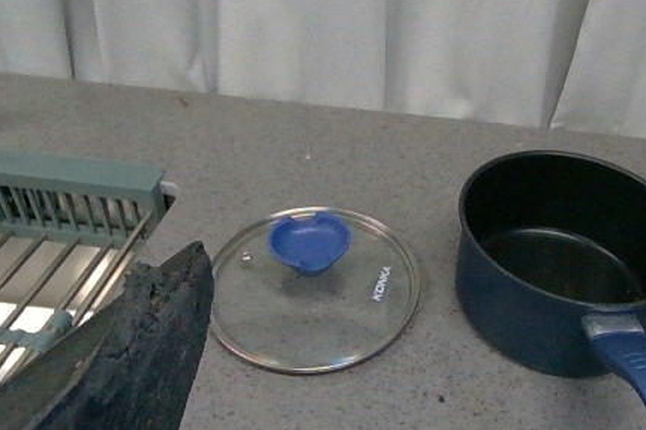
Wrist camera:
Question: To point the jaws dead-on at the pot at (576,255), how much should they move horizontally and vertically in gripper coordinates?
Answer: right: 144 mm, down: 269 mm

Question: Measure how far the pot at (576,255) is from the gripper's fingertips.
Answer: 449 mm

